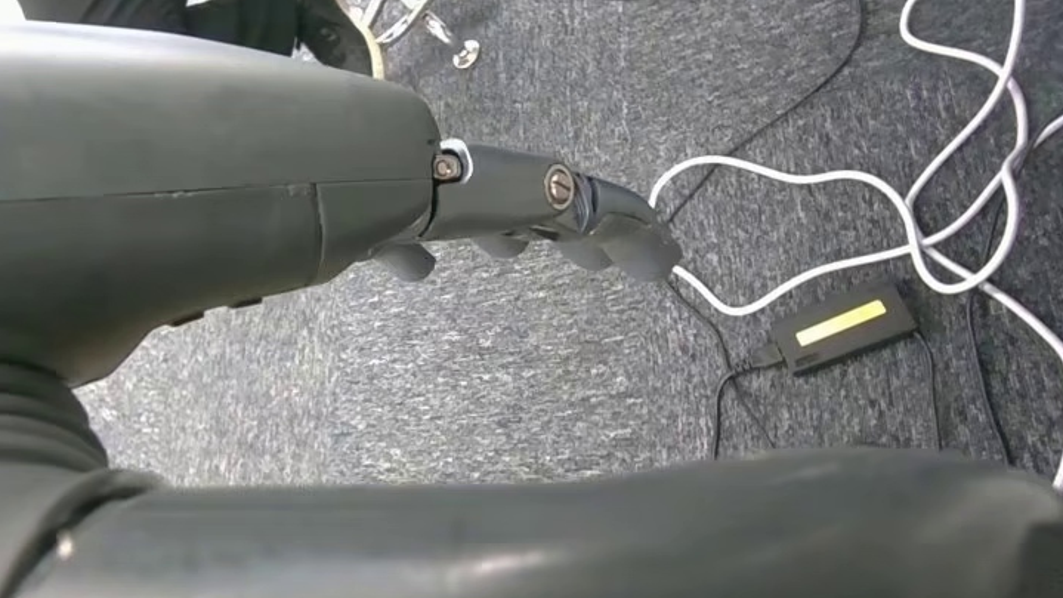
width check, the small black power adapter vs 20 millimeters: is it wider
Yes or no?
yes

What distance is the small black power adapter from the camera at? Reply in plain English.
It's roughly 442 millimeters from the lens.

